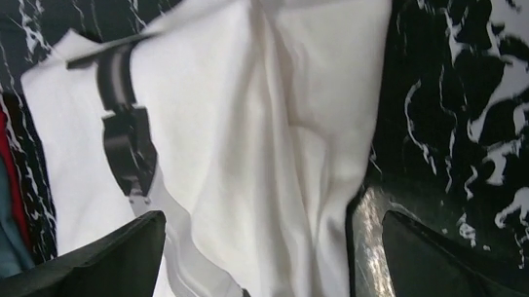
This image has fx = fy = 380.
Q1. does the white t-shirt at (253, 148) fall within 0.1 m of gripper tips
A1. yes

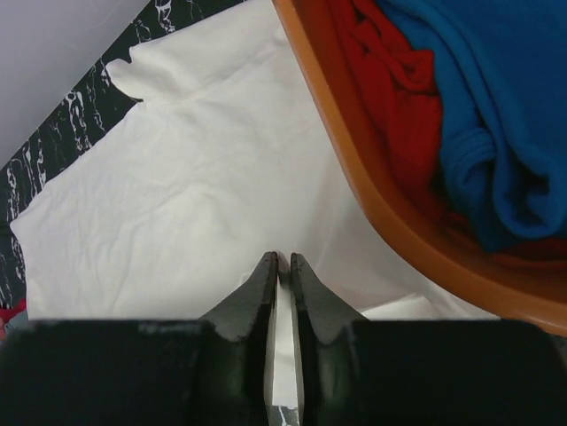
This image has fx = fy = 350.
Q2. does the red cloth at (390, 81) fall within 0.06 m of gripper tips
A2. no

